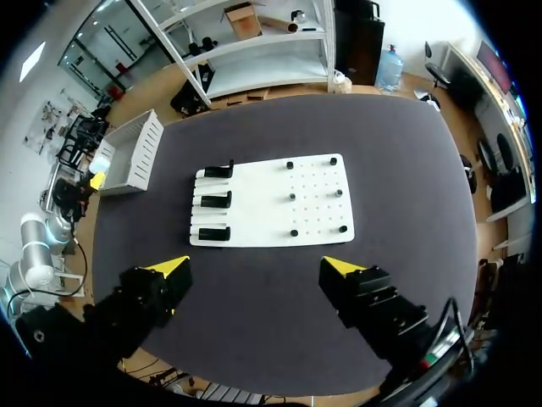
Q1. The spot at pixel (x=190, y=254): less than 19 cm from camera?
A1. no

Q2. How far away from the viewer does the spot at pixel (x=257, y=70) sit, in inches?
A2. I'd say 53.2 in.

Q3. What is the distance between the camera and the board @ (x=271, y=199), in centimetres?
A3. Roughly 31.1 cm.

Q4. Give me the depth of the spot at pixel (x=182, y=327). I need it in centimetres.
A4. 27.8 cm or so.

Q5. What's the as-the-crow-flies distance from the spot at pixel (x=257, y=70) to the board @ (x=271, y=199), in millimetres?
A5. Around 1567 mm.

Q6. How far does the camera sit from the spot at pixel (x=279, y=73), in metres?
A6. Roughly 1.274 m from the viewpoint.

